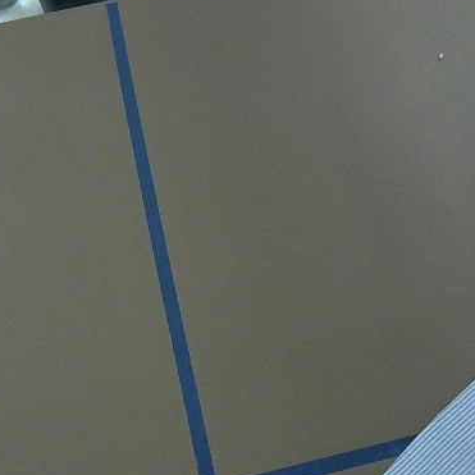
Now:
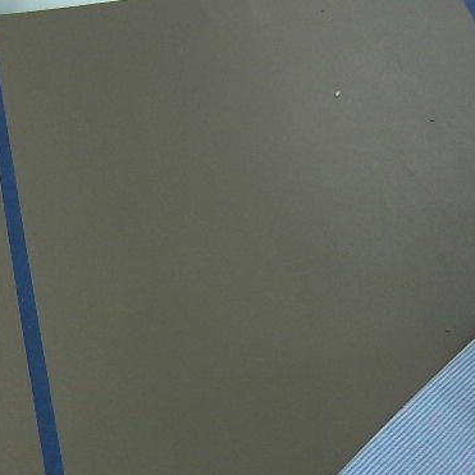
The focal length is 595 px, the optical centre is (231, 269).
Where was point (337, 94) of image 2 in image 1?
[440, 56]
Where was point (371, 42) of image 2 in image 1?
out of view
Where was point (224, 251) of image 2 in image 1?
[334, 210]
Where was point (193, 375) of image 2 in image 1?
[309, 321]
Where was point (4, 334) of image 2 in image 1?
[144, 284]
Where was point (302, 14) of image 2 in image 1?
out of view
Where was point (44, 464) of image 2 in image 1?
[182, 393]
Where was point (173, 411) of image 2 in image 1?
[292, 352]
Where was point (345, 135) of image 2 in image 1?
[448, 96]
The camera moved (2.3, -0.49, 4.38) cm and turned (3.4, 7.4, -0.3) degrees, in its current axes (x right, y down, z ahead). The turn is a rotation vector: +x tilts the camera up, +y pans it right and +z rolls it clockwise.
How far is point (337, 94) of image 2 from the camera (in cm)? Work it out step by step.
In image 1: (440, 56)
Lens distortion: small
With the camera's turn undone = (440, 56) rotated by (-3.4, -7.4, 0.3) degrees = (355, 103)
Shift in x = 355 - 337 = 18 px
Pixels from centre = 355 - 231 = 124 px
Depth = (focal length * move right - pixels from centre * move ahead) / shift = (595 * 2.3 - 124 * 4.38) / 18 = (1368.5 - 543.12) / 18 = 825.38 / 18 = 45.9 cm
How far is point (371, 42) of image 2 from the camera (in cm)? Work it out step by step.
In image 1: out of view, so can't triangulate
Depth ~ 48.2 cm
